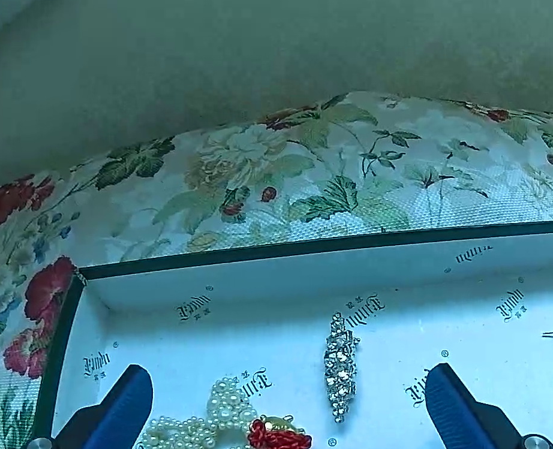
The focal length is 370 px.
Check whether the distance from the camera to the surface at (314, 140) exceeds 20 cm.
Yes.
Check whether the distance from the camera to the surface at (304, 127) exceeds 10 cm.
Yes.
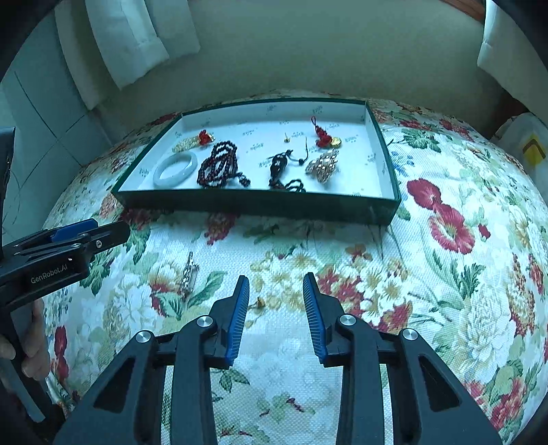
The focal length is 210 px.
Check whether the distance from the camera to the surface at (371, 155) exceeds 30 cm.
No.
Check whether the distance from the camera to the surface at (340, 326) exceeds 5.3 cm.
Yes.
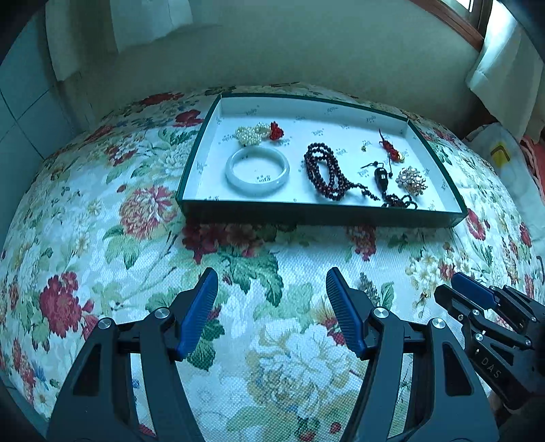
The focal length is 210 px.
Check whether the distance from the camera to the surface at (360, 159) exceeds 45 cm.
No.
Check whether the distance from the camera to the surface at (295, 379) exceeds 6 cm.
Yes.
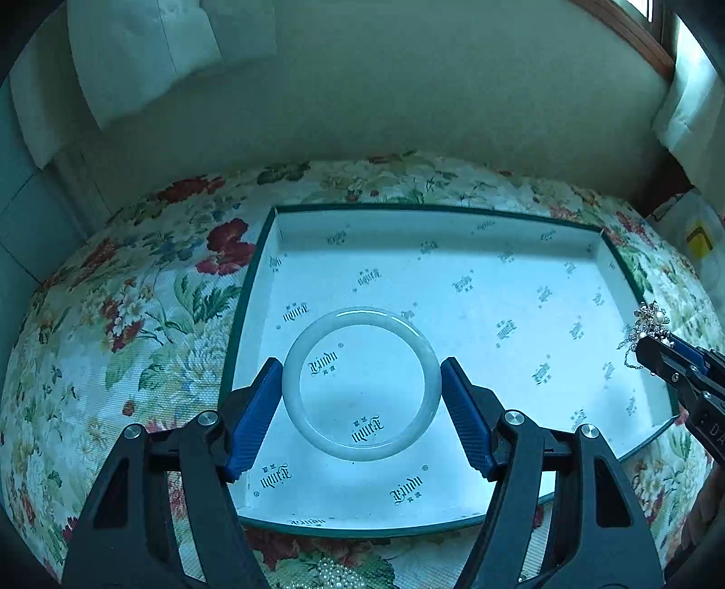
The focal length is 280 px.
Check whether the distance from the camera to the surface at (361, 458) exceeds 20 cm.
No.
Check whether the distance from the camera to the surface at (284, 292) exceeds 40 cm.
No.
